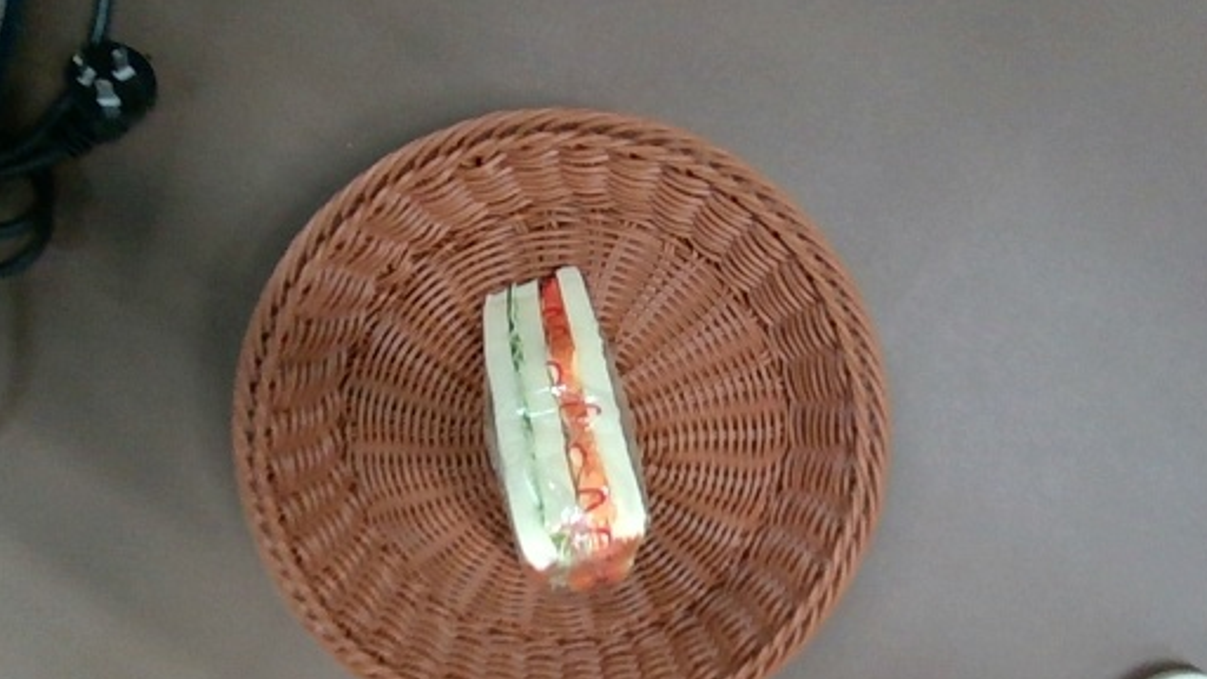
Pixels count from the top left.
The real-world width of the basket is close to 11.5 in.
